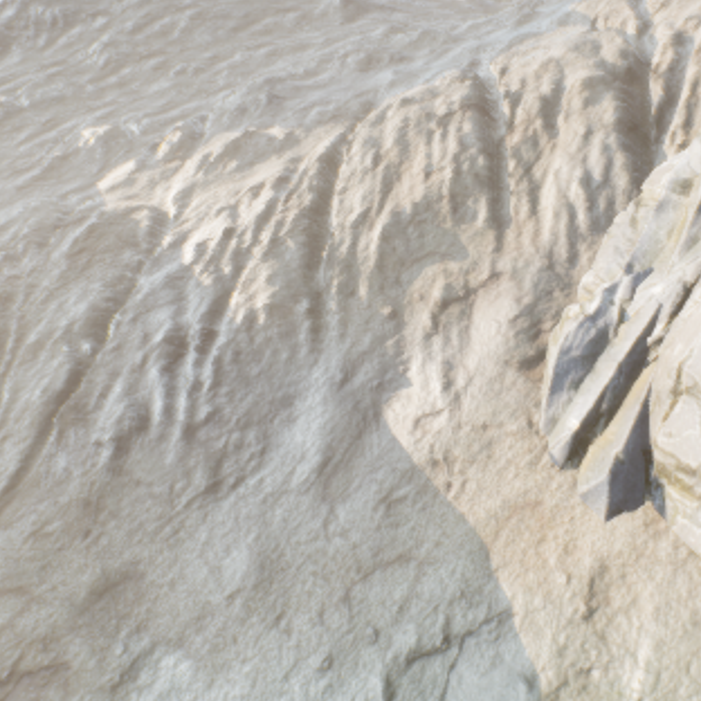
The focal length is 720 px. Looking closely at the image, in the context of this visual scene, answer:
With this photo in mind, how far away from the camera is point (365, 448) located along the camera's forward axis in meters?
24.3

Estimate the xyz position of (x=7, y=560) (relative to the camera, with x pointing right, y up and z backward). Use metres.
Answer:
(-11.25, -6.75, -26.54)

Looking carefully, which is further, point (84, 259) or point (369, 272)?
point (84, 259)

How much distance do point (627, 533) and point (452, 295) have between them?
42.2 feet

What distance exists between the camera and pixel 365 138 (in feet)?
129

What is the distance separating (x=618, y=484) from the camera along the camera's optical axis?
58.3ft

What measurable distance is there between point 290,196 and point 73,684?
24.9 m

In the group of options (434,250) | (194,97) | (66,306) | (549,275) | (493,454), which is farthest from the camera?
(194,97)

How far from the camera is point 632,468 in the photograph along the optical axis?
58.4 ft

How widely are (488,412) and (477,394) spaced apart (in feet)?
3.37

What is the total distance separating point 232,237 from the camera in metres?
38.4

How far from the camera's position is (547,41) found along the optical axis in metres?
41.0

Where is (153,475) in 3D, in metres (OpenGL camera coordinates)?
(-6.85, -4.23, -27.40)

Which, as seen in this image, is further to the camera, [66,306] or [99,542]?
[66,306]

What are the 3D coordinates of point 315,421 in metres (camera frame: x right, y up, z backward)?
(-1.11, -2.34, -26.34)

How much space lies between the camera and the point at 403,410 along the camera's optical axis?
25081 millimetres

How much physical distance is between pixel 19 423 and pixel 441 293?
18.4 m

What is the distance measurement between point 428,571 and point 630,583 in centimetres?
538

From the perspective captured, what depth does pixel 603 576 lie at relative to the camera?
53.9ft

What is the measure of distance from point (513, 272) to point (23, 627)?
19.5 meters

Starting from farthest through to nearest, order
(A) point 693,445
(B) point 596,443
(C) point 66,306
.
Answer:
(C) point 66,306 > (B) point 596,443 > (A) point 693,445

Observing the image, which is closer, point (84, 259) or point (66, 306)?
point (66, 306)

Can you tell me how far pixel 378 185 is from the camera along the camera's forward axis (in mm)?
35327
